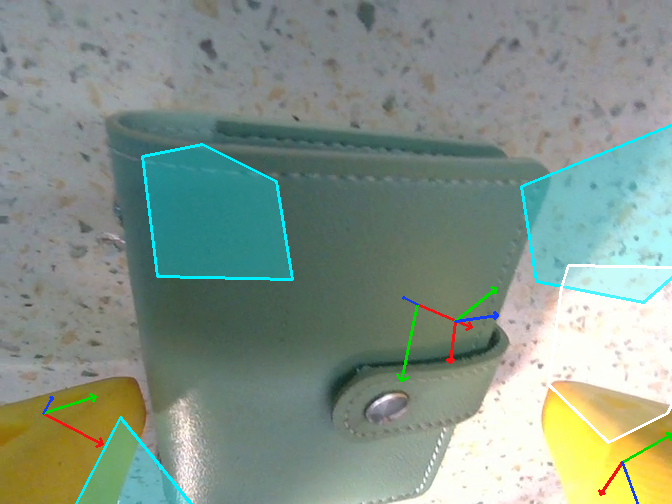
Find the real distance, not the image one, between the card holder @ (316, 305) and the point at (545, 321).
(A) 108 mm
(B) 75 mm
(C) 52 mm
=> (B) 75 mm
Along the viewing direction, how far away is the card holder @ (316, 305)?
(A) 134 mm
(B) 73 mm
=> (B) 73 mm
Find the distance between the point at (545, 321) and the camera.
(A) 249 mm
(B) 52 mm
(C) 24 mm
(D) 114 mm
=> (D) 114 mm
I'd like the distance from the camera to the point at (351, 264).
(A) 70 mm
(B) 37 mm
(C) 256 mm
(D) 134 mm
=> (A) 70 mm
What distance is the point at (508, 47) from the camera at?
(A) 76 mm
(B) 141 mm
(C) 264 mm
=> (A) 76 mm
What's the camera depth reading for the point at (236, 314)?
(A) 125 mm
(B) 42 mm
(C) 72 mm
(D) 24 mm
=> (C) 72 mm
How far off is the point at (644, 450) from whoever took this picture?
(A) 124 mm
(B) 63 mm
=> (B) 63 mm
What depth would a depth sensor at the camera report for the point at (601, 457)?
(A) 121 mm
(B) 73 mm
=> (B) 73 mm
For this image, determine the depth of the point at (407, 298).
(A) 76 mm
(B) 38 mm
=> (A) 76 mm
